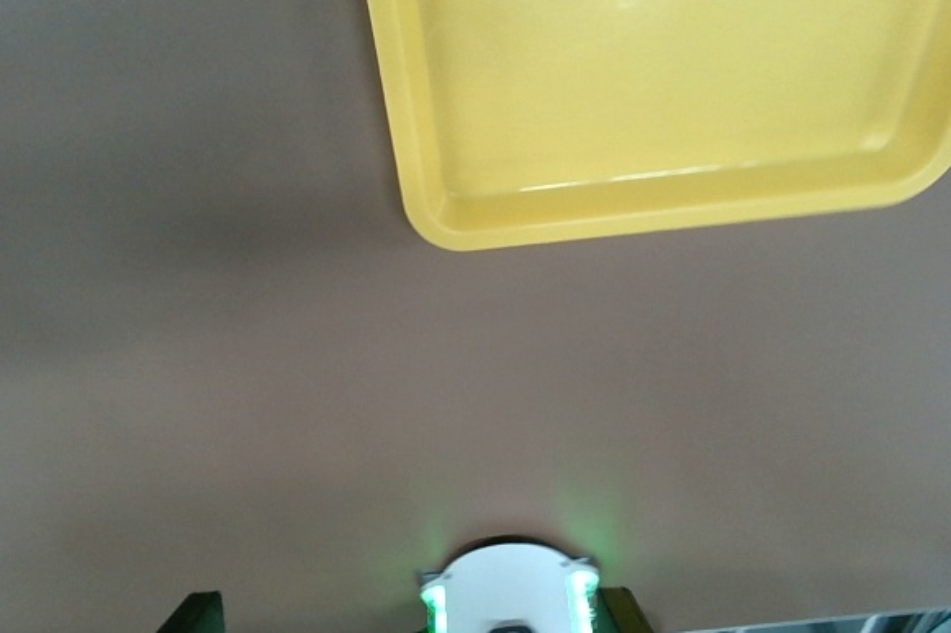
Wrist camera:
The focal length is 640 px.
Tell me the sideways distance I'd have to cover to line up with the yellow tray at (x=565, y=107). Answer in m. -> 0.079 m right or so.
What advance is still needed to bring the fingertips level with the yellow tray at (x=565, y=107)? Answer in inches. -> Around 9.2 in forward.
